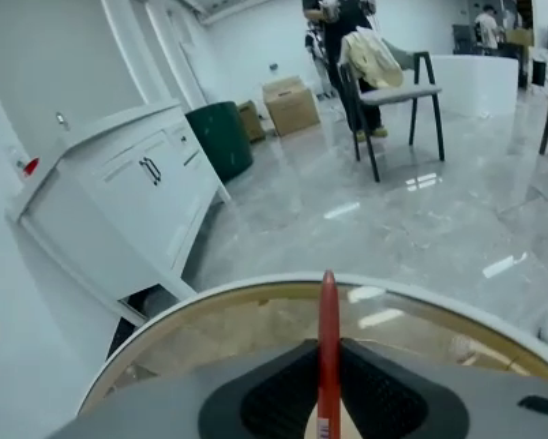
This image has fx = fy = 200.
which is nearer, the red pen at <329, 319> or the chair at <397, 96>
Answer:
The red pen
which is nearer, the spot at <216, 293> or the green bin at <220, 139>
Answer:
The spot at <216, 293>
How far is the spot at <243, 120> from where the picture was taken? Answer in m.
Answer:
2.590 m
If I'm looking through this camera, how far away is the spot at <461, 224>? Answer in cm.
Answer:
60.2 cm
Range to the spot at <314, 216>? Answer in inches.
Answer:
40.6 in
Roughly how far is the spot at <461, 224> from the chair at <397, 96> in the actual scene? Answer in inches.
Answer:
25.6 in
